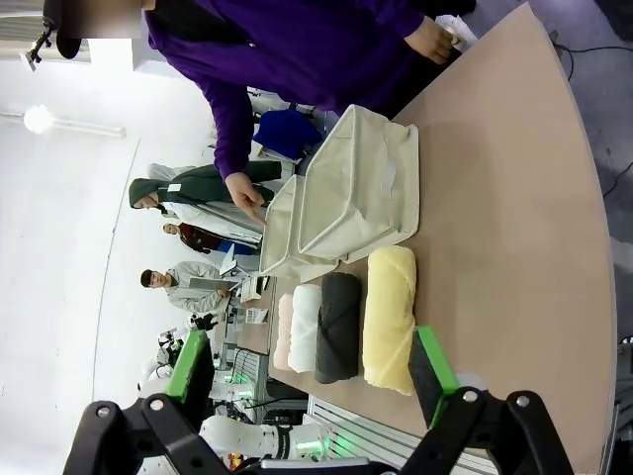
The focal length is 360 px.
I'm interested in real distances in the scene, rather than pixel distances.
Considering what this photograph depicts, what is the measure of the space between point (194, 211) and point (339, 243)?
5.838 feet

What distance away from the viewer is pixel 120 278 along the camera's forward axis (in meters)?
5.053

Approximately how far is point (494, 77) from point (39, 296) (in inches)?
234.20

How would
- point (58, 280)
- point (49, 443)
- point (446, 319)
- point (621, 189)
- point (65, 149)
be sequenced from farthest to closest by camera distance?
1. point (65, 149)
2. point (58, 280)
3. point (49, 443)
4. point (621, 189)
5. point (446, 319)

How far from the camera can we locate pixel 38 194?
468.4 cm

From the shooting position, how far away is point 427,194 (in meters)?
0.570

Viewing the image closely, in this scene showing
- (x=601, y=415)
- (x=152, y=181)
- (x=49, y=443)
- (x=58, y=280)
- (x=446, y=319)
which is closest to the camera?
(x=601, y=415)

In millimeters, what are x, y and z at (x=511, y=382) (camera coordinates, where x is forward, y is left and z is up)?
(345, -220, -156)

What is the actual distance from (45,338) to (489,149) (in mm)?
5781

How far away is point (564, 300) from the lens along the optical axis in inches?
12.05

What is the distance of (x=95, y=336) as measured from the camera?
450.6 centimetres

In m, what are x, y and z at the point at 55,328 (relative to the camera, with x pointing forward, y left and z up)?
(4.216, 3.882, -1.234)

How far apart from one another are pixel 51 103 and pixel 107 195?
1960 mm

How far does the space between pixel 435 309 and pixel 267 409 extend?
182.8 centimetres

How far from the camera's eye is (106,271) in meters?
4.959

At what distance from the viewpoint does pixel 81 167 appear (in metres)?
5.248

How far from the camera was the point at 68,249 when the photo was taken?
4.733 m

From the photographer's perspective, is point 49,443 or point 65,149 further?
point 65,149

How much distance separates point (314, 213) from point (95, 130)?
6.246 metres

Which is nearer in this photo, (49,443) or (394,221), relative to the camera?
(394,221)

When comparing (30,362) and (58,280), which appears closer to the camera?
(30,362)

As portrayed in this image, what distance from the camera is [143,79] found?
4351 mm

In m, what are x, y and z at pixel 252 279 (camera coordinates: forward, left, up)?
(2.467, 0.454, -0.242)
